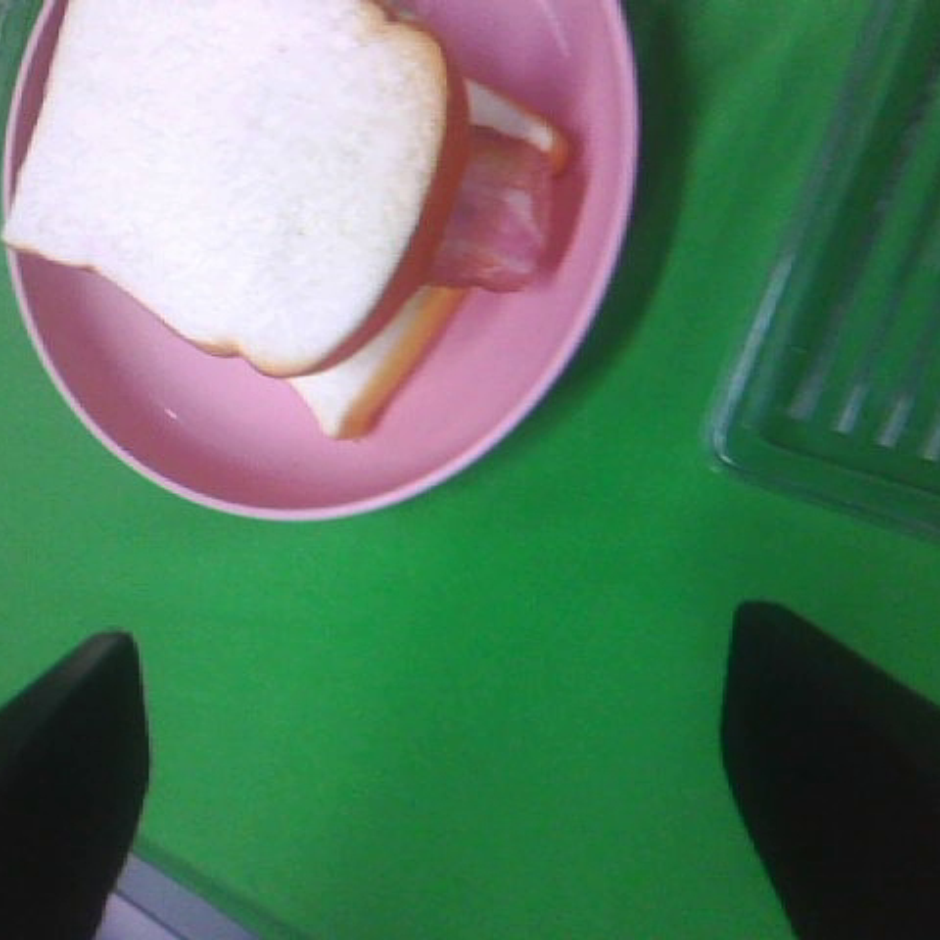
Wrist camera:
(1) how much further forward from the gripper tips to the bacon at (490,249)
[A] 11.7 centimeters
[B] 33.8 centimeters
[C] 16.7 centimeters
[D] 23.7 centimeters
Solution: C
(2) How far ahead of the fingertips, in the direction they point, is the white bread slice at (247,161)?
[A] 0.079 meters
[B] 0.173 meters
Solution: B
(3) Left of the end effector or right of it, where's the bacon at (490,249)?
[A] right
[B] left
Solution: A
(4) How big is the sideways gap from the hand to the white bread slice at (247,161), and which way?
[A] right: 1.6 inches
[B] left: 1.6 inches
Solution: B
